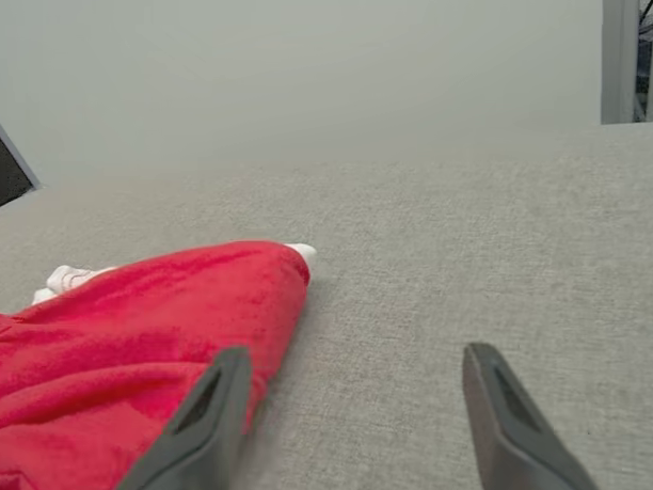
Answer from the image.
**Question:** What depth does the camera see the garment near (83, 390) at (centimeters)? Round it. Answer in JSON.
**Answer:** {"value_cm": 17}

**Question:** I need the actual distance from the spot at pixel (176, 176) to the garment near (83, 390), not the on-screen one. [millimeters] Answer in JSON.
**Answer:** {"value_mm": 329}

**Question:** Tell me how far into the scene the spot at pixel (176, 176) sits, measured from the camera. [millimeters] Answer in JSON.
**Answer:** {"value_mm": 476}

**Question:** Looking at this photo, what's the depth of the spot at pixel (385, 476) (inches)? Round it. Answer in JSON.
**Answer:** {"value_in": 6}

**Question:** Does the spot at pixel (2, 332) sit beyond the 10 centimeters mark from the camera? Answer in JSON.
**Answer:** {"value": true}

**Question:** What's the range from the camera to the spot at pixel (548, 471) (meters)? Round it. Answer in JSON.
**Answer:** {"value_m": 0.07}

